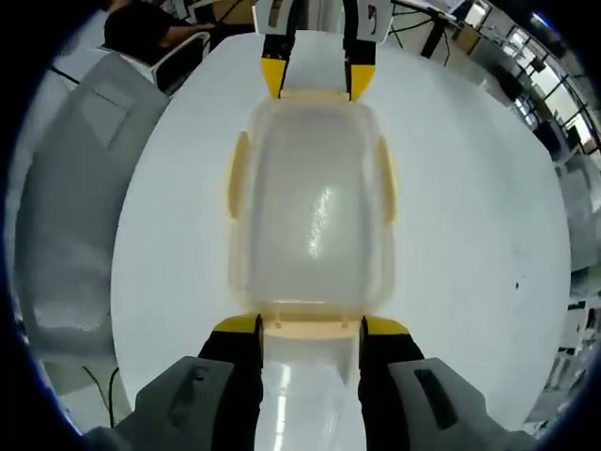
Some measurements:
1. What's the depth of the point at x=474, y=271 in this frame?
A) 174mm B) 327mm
A)
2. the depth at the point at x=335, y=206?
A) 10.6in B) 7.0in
B)
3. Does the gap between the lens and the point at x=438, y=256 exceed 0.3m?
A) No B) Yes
A)
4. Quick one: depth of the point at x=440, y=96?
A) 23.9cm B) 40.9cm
A)
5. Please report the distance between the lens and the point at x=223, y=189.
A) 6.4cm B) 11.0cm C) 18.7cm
C)
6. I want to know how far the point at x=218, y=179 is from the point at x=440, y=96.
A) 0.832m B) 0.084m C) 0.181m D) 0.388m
D)
